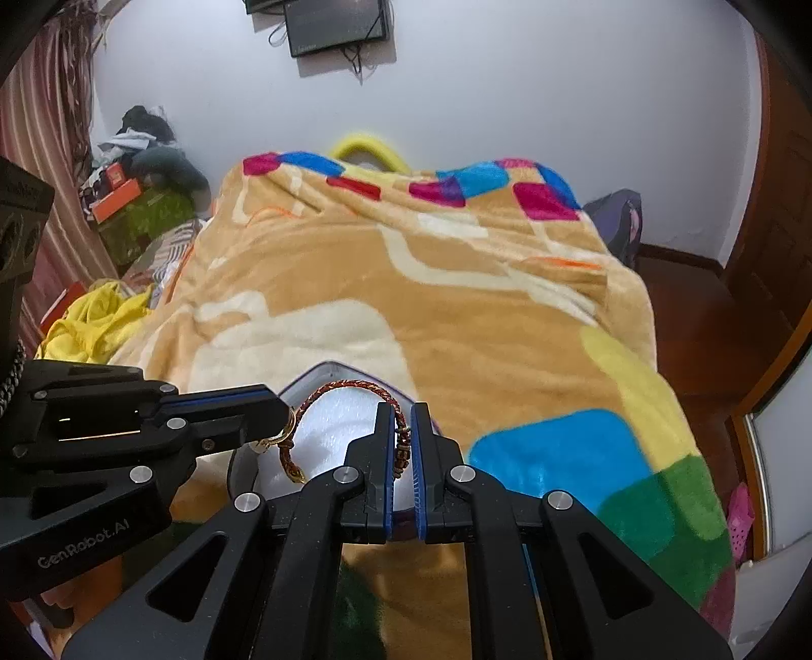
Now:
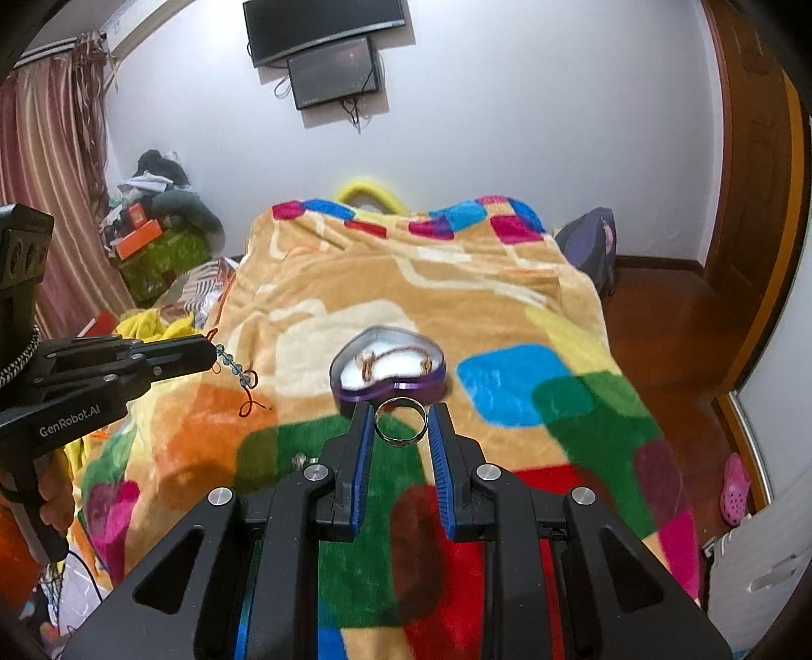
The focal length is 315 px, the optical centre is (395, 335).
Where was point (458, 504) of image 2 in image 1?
on the gripper
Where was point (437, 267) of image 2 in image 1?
[444, 247]
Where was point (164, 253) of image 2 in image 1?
[144, 214]
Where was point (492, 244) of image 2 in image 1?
[515, 218]
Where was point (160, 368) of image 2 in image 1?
moved
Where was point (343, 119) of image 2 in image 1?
[343, 68]
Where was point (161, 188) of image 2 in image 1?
[143, 145]
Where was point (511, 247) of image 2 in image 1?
[540, 224]
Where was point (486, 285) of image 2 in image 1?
[516, 283]
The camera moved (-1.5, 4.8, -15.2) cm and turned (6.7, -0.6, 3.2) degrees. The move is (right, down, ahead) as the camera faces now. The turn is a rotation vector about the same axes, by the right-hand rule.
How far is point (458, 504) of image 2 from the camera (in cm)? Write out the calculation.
In image 1: it moves with the camera, so can't triangulate
Depth by eye ≈ 7.0 cm
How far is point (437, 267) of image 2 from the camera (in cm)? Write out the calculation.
In image 1: (444, 247)
Lens distortion: small
With the camera's turn undone = (444, 247) rotated by (-6.7, 0.6, -3.2) degrees = (442, 283)
Disparity in y = 283 - 267 = 16 px
Pixels from centre = 283 - 335 = -52 px
Depth = (focal length × move down - pixels from centre × move ahead) / disparity = (315 × 4.8 - (-52) × (-15.2)) / 16 = (1512 - 790.4) / 16 = 721.6 / 16 = 45.1 cm
